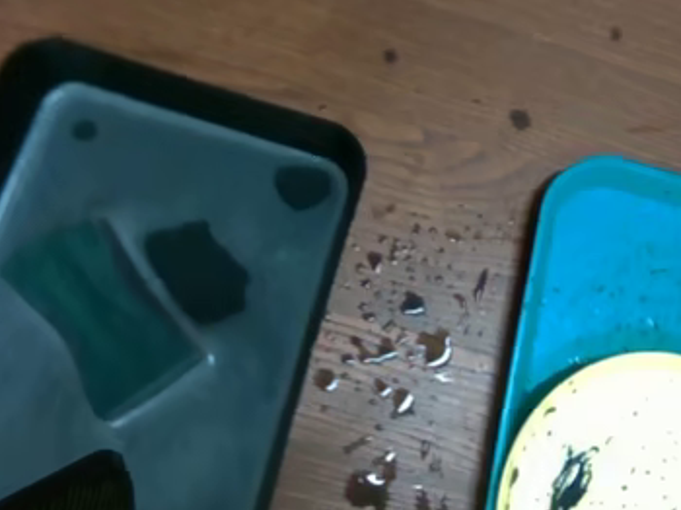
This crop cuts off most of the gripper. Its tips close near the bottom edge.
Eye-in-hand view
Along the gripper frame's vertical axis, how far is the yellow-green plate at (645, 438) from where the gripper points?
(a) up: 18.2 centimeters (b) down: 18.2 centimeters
(b) down: 18.2 centimeters
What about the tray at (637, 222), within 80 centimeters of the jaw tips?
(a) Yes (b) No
(a) Yes
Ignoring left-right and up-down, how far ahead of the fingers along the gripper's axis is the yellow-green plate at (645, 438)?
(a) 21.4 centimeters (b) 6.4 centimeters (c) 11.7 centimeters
(a) 21.4 centimeters
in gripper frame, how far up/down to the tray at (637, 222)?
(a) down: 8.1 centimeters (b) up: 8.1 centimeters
(a) down: 8.1 centimeters
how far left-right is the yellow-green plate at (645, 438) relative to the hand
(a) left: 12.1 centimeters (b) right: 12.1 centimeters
(b) right: 12.1 centimeters
